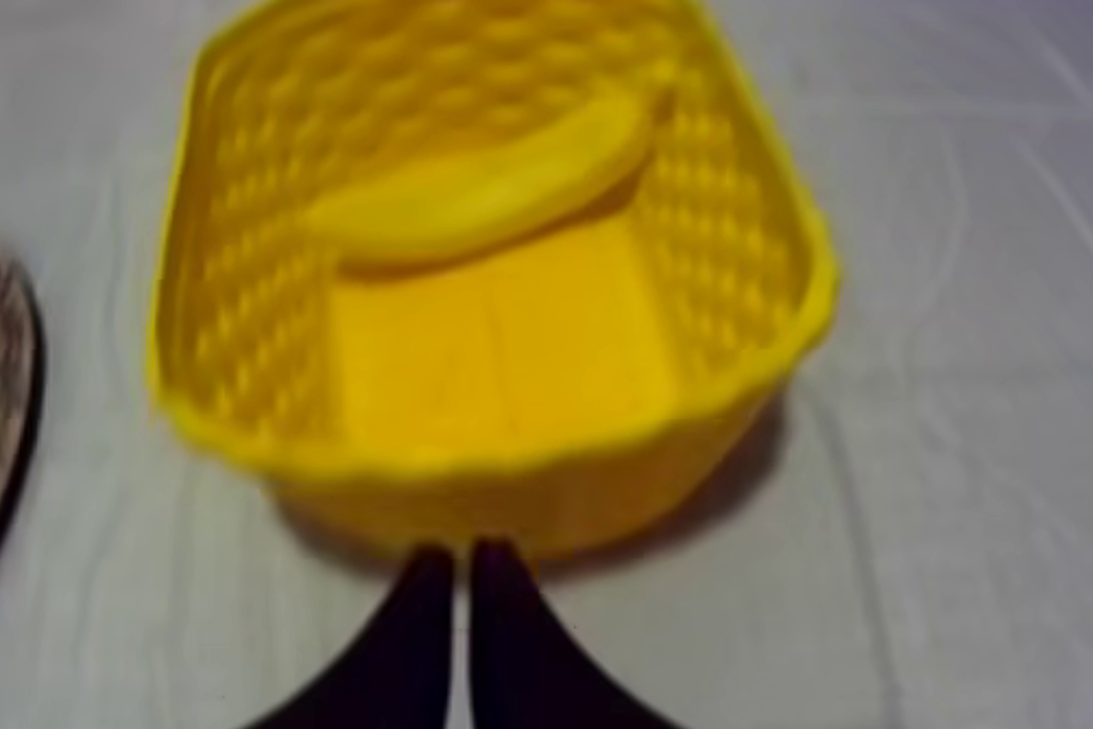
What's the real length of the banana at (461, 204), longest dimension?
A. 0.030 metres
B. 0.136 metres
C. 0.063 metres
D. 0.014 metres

B

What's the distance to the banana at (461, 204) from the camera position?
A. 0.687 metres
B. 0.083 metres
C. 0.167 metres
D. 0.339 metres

D

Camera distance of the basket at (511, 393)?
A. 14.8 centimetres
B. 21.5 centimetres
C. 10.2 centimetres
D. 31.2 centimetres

D

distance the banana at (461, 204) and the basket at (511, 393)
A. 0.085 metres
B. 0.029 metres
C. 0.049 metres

A

